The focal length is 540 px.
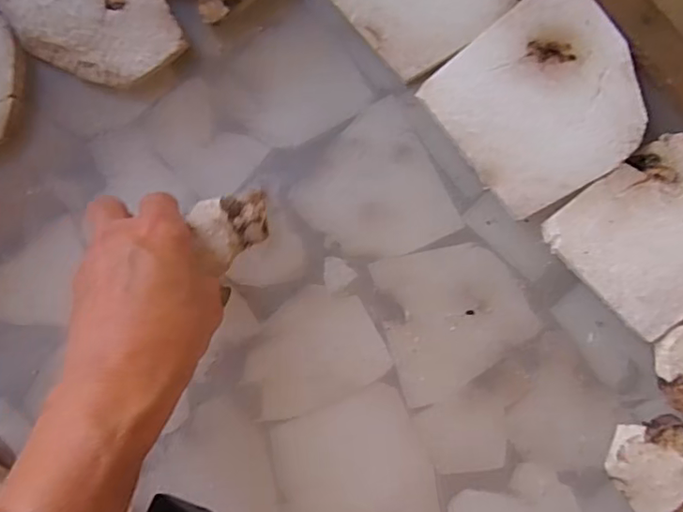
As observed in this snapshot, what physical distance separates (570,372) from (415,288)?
12.0 centimetres

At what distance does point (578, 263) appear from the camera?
0.34m

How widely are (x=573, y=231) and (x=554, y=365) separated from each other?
0.10 meters

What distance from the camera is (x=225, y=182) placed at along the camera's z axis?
0.39m

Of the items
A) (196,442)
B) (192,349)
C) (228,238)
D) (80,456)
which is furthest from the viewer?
(196,442)

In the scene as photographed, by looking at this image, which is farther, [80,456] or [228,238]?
[228,238]

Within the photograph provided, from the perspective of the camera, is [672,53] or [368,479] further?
[368,479]

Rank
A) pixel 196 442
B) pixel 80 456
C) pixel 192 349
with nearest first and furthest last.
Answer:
1. pixel 80 456
2. pixel 192 349
3. pixel 196 442

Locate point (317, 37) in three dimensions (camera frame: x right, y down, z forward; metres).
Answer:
(-0.018, -0.153, 0.371)

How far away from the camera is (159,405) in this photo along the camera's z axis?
0.21 metres

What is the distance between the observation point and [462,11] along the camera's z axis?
341mm

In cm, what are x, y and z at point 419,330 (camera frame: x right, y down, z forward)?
(5.4, 5.2, 39.0)

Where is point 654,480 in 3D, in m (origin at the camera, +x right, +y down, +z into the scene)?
(0.179, 0.129, 0.334)

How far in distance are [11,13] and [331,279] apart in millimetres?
269

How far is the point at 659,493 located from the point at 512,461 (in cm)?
8.5

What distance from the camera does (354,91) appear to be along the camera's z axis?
0.38 m

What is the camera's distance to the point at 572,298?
1.287 ft

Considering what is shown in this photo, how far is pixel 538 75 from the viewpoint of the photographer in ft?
1.11

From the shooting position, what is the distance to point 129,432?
19.3 centimetres

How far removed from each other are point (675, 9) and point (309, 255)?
91.4cm

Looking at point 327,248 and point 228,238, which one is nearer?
point 228,238

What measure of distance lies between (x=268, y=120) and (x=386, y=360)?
191 millimetres

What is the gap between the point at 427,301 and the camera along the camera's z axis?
38.9 cm
